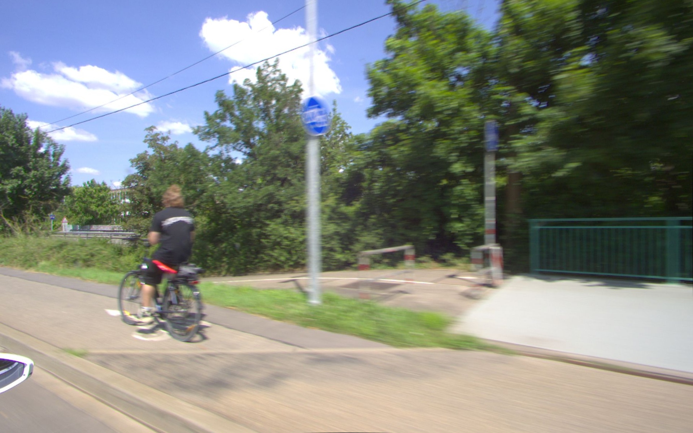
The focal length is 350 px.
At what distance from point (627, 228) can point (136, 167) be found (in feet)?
100

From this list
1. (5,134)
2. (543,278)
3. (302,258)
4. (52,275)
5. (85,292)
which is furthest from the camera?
(5,134)

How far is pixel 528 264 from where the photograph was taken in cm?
913

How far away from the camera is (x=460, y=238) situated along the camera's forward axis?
10101 mm

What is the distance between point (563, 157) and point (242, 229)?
12585mm

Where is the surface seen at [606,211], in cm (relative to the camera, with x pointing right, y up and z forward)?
(632, 26, 862)

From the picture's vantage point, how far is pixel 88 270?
375 inches

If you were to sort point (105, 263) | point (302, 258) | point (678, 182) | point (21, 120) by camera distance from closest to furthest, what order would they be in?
point (678, 182)
point (105, 263)
point (302, 258)
point (21, 120)

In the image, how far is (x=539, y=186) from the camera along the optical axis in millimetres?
8868

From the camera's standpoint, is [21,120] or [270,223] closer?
[270,223]

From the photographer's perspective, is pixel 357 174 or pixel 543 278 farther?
pixel 357 174

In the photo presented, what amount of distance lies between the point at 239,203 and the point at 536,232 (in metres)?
10.4

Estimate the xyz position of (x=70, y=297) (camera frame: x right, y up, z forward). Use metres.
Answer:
(-5.02, -1.31, 6.43)

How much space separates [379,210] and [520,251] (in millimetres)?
4356

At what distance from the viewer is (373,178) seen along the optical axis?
11.2m

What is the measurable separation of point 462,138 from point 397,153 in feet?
5.82

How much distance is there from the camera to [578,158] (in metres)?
7.33

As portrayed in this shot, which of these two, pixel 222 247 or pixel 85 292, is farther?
pixel 222 247

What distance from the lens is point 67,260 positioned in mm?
10527

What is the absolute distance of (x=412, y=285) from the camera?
777 centimetres

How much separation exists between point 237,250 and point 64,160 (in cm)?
938

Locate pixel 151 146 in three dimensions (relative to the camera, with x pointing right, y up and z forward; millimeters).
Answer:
(-16097, 6061, 29095)

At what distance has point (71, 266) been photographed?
34.2ft
